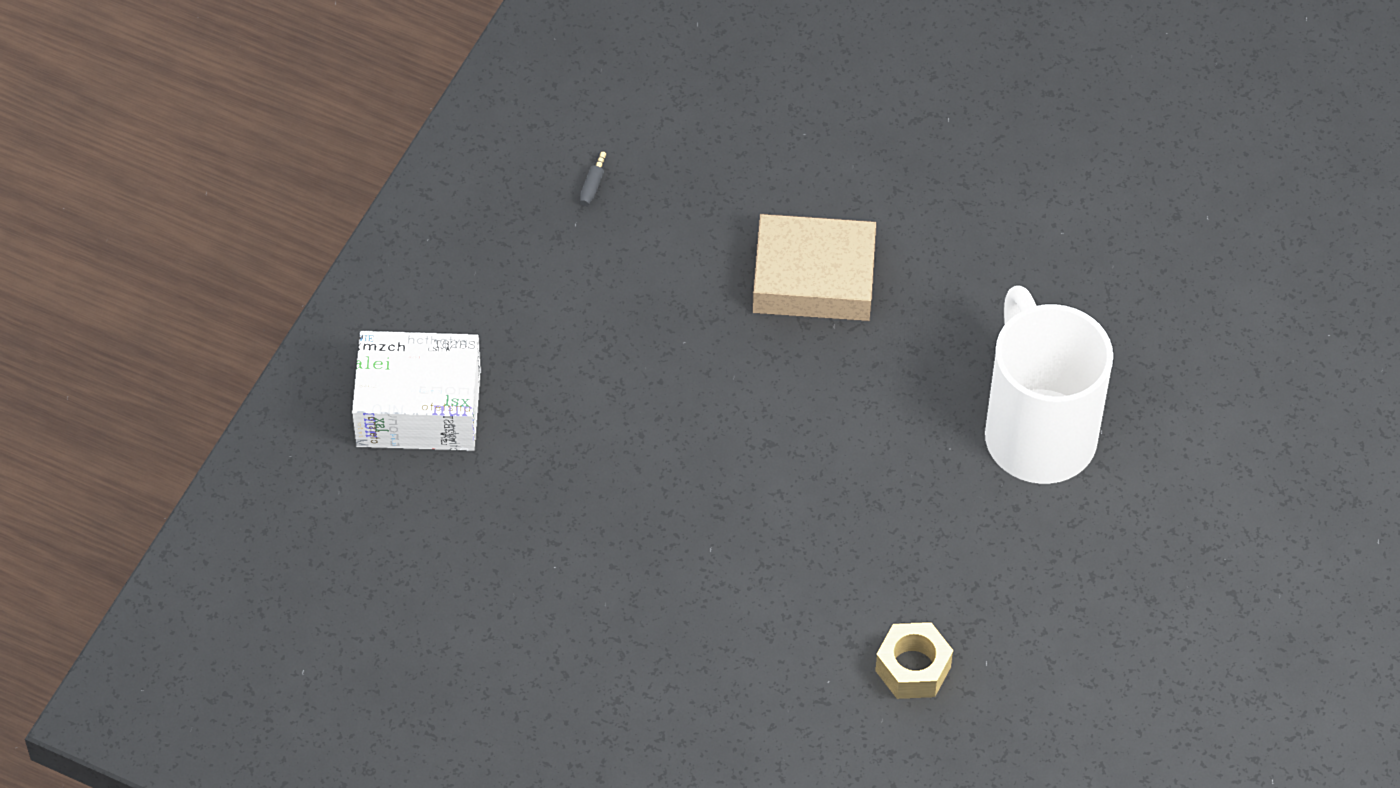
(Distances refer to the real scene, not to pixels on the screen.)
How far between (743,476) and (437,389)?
192 mm

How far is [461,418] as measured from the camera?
2279 mm

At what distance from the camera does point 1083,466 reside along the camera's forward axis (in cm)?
230.3

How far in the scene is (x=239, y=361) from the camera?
3.26m

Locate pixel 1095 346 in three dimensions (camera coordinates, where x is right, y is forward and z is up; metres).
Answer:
(0.236, 2.266, 0.028)

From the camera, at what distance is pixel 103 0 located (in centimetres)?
347.1

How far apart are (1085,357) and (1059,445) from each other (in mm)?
59

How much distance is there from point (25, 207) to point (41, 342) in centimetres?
14.6

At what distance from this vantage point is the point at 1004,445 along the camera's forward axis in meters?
2.29

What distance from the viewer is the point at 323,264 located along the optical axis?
10.867ft

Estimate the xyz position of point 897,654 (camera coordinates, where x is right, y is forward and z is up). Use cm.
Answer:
(11.6, 223.2, -15.3)

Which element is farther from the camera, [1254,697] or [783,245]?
[783,245]

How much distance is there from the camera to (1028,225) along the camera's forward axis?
2406 millimetres

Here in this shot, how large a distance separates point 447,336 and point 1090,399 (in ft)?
1.28

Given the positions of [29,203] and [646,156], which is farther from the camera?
[29,203]

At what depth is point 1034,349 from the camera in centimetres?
229.5

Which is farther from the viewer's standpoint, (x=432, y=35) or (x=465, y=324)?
(x=432, y=35)
